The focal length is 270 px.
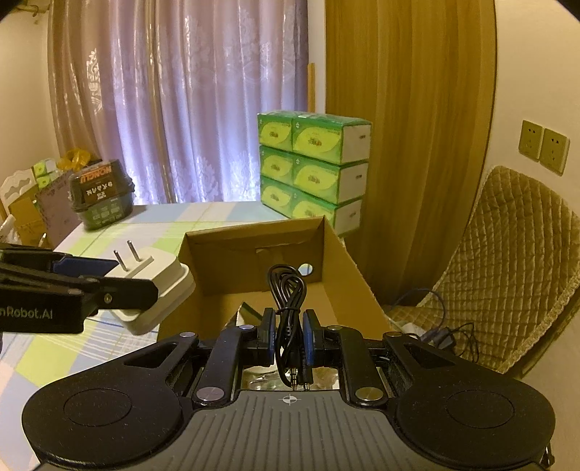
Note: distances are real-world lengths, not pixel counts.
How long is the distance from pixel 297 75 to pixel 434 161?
94.7 cm

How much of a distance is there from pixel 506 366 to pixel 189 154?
5.718 ft

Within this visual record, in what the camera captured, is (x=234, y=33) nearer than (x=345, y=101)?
No

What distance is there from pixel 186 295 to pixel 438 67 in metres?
0.760

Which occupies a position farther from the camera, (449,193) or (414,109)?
(449,193)

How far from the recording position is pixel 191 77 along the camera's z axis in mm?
1220

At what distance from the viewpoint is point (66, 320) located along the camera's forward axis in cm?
8.4

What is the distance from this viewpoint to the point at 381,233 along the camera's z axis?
2.627 feet

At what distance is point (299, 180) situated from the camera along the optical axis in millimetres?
582

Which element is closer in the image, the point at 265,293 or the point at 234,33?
the point at 265,293

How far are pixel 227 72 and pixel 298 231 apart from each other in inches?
51.38

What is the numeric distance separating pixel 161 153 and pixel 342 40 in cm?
129.3

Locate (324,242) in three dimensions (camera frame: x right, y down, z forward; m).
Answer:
(0.056, -0.014, 0.422)

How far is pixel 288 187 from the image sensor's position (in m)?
0.623

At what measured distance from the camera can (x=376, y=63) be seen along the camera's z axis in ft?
1.722

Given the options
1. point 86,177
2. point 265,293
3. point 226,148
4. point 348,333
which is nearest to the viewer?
point 348,333

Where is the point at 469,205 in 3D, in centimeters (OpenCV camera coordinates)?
(58.6, -14.5, 73.0)

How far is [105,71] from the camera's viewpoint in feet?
3.696

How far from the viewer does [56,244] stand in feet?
3.298

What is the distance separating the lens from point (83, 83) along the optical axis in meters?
1.157

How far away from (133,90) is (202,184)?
2.491 ft

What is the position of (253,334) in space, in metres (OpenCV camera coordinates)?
(-0.013, 0.031, 0.097)

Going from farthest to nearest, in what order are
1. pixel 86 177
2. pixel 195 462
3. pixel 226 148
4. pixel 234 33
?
pixel 226 148 → pixel 234 33 → pixel 86 177 → pixel 195 462
